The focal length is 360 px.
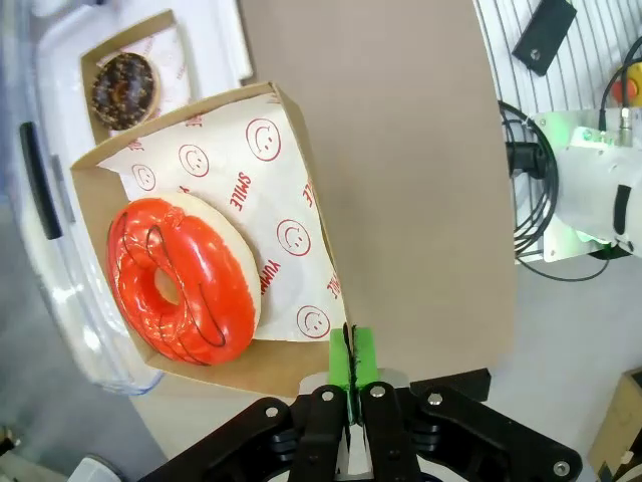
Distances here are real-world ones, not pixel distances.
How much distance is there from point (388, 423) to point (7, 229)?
94.37 inches

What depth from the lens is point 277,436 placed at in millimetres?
92

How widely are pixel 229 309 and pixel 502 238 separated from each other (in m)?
0.35

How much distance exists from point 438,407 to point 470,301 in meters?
0.36

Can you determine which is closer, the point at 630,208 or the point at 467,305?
the point at 630,208

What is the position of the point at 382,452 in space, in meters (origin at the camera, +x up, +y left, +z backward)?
(-0.047, -0.014, -0.073)

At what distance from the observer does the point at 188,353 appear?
0.17 meters

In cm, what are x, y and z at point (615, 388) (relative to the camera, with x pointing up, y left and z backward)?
(-74.2, -153.9, -133.0)

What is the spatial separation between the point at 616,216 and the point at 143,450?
2671mm

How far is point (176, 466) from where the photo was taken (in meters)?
0.07

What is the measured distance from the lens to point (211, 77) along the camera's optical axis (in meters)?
0.35

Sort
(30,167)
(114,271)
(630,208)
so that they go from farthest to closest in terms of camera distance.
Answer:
1. (630,208)
2. (30,167)
3. (114,271)

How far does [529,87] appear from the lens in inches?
17.67

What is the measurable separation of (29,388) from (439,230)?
3.17m

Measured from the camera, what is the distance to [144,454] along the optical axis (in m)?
2.00

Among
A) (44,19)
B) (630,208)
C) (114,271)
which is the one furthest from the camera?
(44,19)

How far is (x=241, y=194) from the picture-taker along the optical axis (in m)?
0.16

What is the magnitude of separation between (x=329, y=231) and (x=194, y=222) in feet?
0.88

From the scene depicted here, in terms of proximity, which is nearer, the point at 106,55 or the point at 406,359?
the point at 106,55

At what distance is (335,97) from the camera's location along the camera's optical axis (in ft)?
1.18

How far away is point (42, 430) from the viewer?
2.24m

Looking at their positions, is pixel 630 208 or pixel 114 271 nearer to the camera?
pixel 114 271

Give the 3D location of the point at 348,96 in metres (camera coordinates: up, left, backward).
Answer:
(0.155, -0.030, -0.357)
